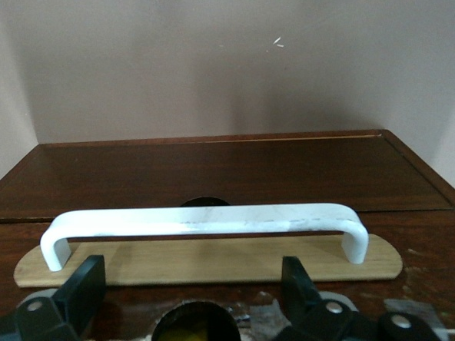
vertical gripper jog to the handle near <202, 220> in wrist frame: 1.4 in up
